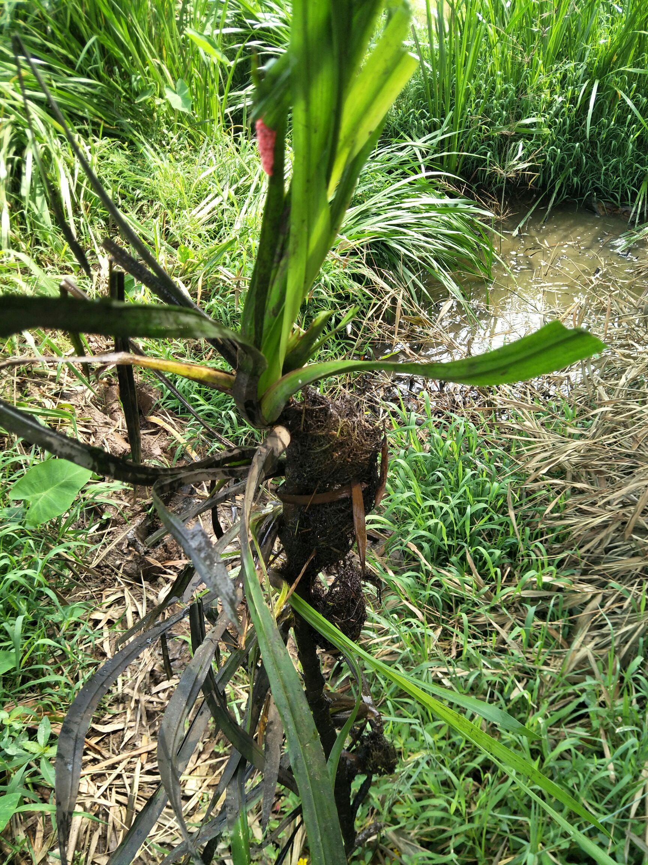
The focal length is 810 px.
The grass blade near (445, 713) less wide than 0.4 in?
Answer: no
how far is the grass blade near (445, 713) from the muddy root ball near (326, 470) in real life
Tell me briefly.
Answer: Estimated: 8.7 in.
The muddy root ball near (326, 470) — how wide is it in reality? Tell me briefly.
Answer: Somewhere near 3.1 in.
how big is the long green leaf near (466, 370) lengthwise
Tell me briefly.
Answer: 9.2 in.
